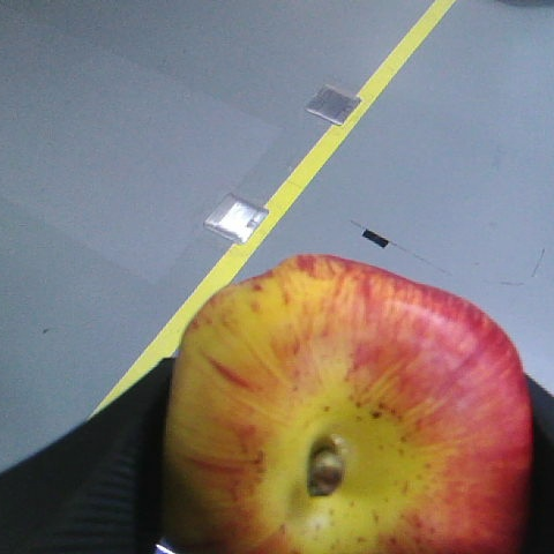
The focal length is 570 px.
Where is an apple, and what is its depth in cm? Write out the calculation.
Pixel: (350, 410)
Edge pixels: (169, 404), (529, 404)
Size in pixels = 529 − 169 = 360 px
True size ≈ 6.1 cm
Distance = focal length × true size / size in pixels = 570 × 6.1 / 360 = 9.7 cm
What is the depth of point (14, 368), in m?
1.178
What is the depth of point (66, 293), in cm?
126.7
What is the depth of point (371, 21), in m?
1.758
